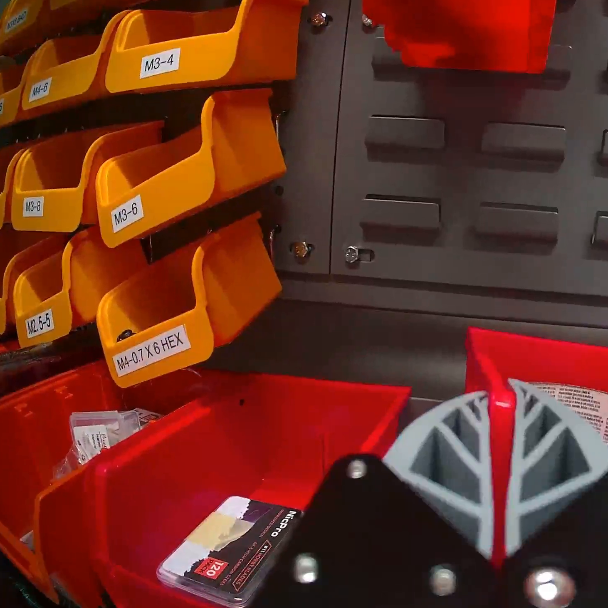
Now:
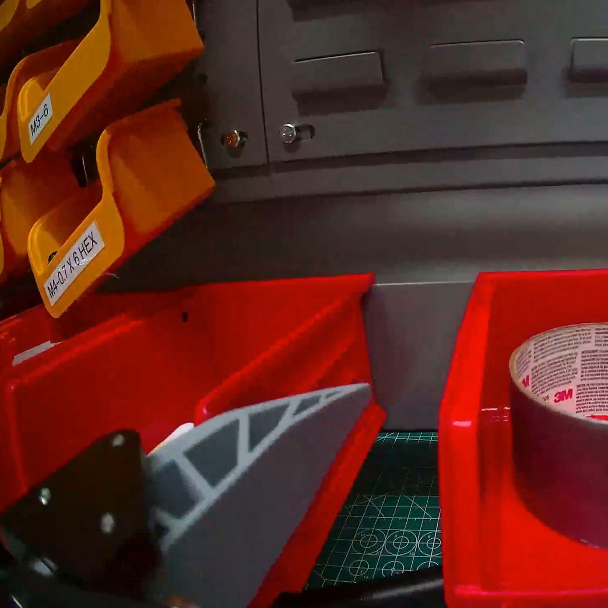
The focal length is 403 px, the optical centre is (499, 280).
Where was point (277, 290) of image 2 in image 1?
[327, 391]
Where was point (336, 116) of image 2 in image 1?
[395, 247]
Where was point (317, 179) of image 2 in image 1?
[370, 294]
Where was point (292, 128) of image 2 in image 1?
[355, 251]
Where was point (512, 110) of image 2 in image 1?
[542, 263]
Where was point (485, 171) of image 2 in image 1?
[513, 308]
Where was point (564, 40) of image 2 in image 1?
[591, 213]
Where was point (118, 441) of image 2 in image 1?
on the gripper
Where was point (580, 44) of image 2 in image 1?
[604, 218]
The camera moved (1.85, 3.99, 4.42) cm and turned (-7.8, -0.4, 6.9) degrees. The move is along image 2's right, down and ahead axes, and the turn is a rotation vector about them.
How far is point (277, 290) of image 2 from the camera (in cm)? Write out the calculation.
Match in image 1: (327, 391)
Lens distortion: too large to triangulate
Estimated depth ~ 19.5 cm
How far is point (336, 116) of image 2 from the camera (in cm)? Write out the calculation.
Match in image 1: (395, 247)
Lens distortion: too large to triangulate
Estimated depth ~ 20.7 cm
